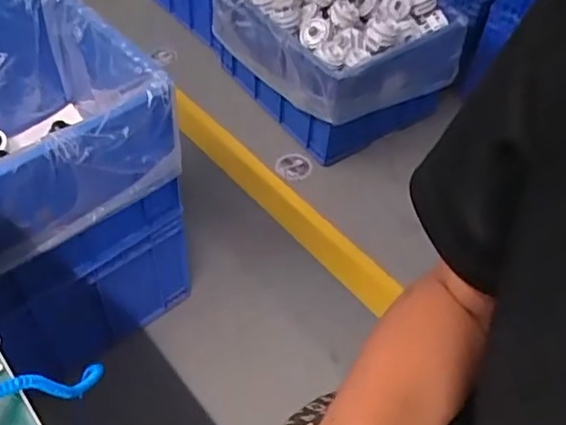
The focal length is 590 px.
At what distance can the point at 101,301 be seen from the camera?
1084 millimetres

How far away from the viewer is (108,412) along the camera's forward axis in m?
1.443

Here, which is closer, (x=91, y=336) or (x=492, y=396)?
(x=492, y=396)

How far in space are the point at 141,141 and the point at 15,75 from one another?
41.7cm

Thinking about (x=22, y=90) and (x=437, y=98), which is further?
(x=437, y=98)

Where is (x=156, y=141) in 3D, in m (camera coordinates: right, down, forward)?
(-0.198, -0.109, 0.911)

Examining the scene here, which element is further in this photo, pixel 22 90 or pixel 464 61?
pixel 464 61

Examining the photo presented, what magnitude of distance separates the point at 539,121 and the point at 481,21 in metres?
1.495

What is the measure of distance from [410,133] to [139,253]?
3.146ft

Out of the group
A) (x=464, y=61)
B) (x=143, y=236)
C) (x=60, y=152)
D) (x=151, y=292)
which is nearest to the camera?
(x=60, y=152)

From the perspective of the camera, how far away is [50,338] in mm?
1011

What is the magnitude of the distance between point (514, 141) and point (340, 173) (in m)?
1.359

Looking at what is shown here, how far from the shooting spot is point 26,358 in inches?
38.75

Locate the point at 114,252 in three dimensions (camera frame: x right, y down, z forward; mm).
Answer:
(-302, 71, 1031)

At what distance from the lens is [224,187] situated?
1612 millimetres

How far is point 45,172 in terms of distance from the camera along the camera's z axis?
783 mm

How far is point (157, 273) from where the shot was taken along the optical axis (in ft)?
3.884

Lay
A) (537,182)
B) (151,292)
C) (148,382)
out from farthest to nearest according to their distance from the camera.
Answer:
1. (148,382)
2. (151,292)
3. (537,182)

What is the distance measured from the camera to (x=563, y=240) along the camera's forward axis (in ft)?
0.918

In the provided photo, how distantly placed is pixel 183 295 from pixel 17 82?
0.565m

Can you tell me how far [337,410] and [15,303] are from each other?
0.753 meters

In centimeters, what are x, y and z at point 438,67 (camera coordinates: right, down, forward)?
(39.6, -37.6, 163.5)

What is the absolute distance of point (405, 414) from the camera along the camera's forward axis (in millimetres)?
327
